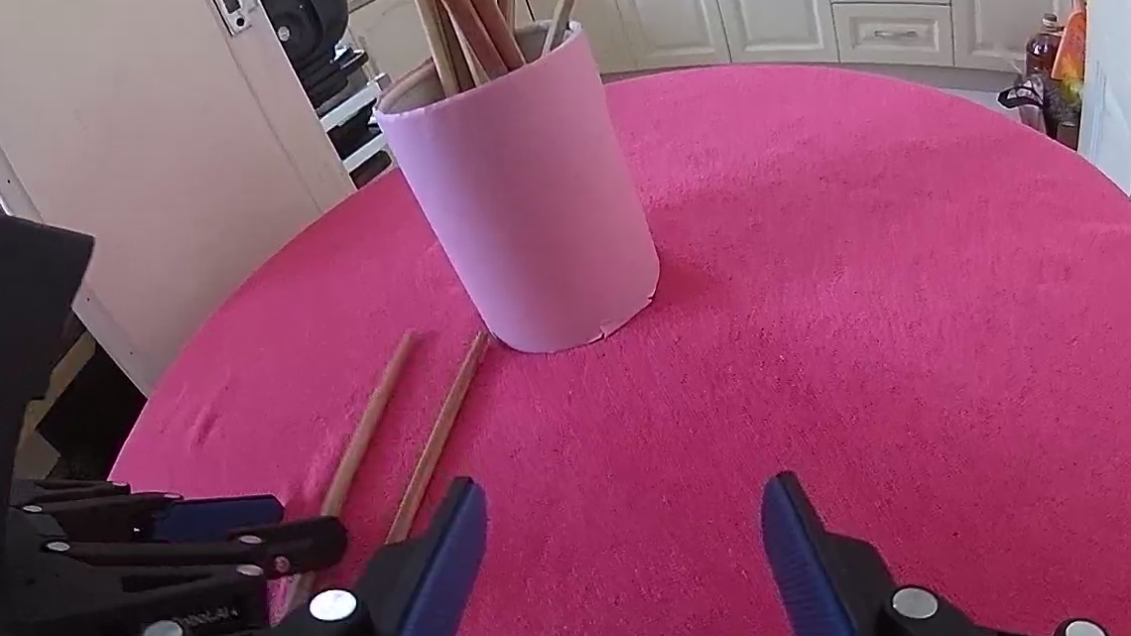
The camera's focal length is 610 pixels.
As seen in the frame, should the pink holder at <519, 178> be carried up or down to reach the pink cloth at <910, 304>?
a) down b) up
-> a)
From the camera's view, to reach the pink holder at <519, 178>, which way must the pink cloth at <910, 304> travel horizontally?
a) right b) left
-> b)
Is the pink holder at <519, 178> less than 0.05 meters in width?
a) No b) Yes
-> a)
